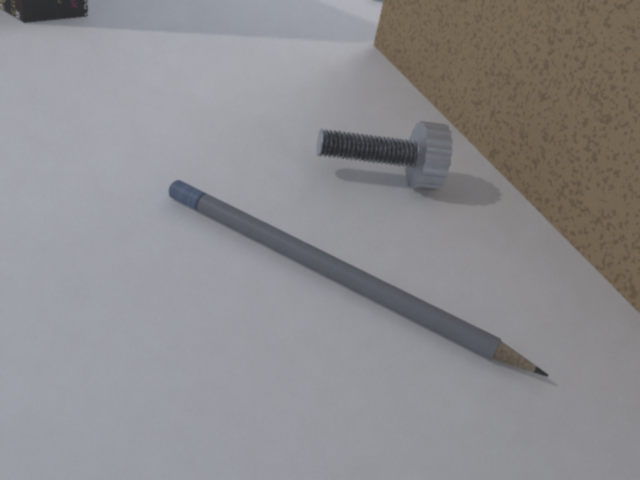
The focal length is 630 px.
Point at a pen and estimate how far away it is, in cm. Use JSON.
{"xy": [352, 277], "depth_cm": 20.6}
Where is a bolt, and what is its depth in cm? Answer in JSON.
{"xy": [413, 153], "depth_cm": 26.7}
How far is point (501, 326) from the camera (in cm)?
20.9
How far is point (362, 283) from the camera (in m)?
0.205
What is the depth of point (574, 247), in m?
0.261
